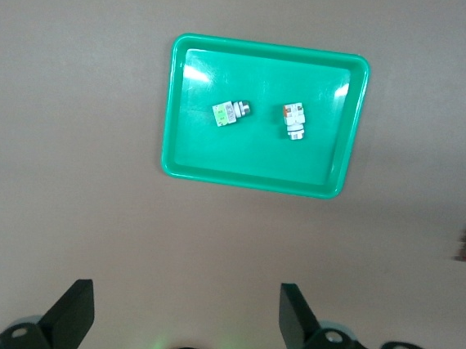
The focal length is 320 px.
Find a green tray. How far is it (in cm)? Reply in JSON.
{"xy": [250, 153], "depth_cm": 59.9}
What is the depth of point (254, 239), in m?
0.641
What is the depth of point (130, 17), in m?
0.551
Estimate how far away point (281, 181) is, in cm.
60.4
